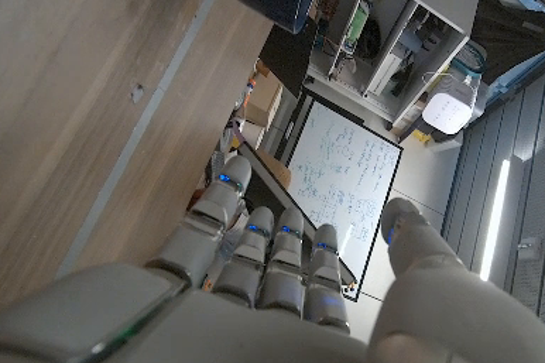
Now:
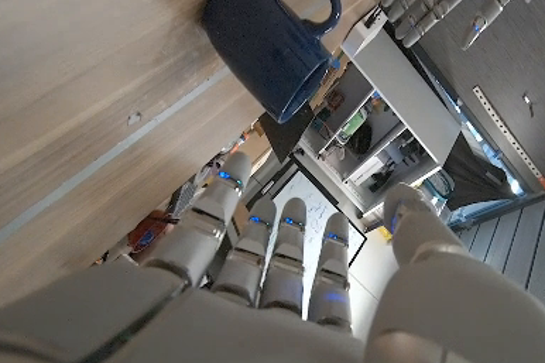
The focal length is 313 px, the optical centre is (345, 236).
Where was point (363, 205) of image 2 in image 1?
[390, 114]
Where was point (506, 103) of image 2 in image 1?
out of view
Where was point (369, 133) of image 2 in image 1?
[376, 28]
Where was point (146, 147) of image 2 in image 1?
[162, 125]
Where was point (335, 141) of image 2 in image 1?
[342, 54]
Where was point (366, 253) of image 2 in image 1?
[406, 164]
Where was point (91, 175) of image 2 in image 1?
[122, 174]
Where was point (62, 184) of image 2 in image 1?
[99, 192]
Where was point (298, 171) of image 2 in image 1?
[314, 102]
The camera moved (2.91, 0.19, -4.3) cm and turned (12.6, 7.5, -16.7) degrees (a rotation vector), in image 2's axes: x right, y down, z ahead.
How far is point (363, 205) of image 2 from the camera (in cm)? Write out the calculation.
In image 1: (390, 114)
Lens distortion: small, but non-square pixels can throw off triangulation
Estimated depth ~ 286.7 cm
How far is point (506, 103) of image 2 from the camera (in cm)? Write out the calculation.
In image 1: out of view, so can't triangulate
Estimated depth ~ 204.2 cm
